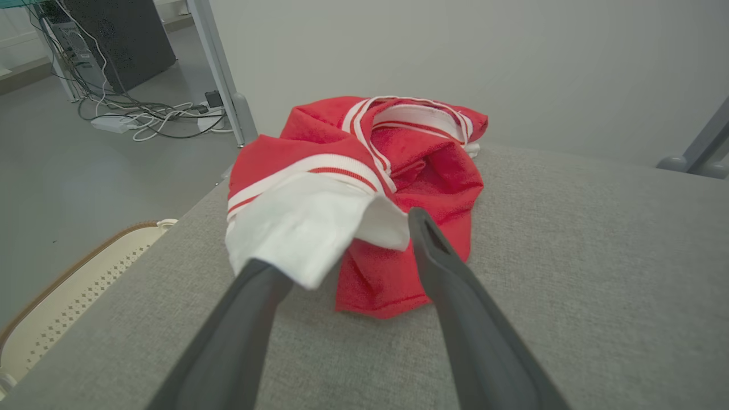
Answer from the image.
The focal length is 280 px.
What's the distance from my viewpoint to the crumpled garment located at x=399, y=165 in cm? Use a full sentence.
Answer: From where the picture was taken, the crumpled garment located at x=399, y=165 is about 20.2 centimetres away.
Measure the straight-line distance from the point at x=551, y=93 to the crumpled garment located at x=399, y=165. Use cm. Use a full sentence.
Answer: The Euclidean distance from the point at x=551, y=93 to the crumpled garment located at x=399, y=165 measures 43.9 centimetres.
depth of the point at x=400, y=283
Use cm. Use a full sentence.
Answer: The depth of the point at x=400, y=283 is 14.8 centimetres.
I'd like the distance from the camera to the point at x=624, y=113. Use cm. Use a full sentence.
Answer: The camera is separated from the point at x=624, y=113 by 45.6 centimetres.
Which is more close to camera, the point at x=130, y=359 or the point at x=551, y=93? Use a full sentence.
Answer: Between the point at x=130, y=359 and the point at x=551, y=93, the one that comes first in depth is the point at x=130, y=359.
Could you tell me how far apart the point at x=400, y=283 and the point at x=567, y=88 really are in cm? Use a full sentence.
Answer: In the real scene, the point at x=400, y=283 and the point at x=567, y=88 are separated by 51.3 centimetres, point to point.
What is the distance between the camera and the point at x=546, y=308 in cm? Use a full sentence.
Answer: The point at x=546, y=308 is at a depth of 15.5 centimetres.
